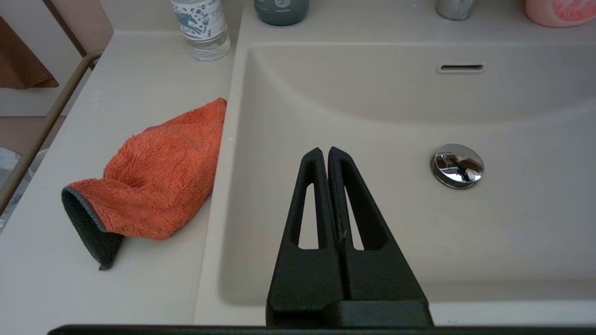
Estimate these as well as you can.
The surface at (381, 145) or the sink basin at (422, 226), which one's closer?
sink basin at (422, 226)
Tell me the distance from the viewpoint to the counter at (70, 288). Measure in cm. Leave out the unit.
31.4
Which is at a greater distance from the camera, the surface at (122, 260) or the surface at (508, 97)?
surface at (508, 97)
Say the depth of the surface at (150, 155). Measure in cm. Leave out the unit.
35.6
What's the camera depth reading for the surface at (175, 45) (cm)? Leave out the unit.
55.0
